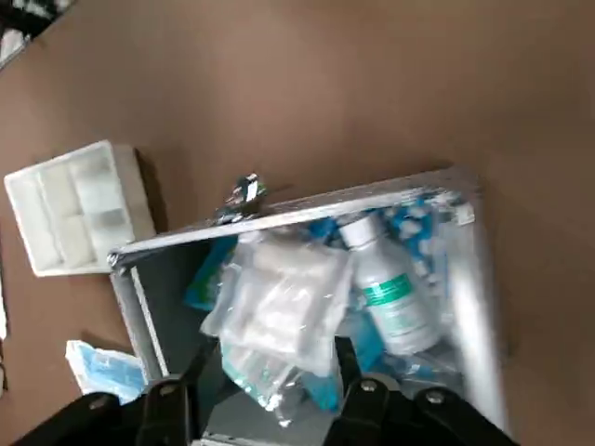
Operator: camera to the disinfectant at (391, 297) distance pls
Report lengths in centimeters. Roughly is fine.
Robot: 24 centimeters
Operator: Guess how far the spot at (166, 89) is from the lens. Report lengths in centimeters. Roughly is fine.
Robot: 37 centimeters
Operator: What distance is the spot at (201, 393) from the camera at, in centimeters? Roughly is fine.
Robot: 12 centimeters
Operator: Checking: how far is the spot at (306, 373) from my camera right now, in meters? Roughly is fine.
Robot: 0.28 meters
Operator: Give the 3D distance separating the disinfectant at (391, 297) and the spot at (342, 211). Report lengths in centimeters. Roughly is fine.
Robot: 10 centimeters
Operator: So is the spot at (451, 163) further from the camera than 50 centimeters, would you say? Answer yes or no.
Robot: No
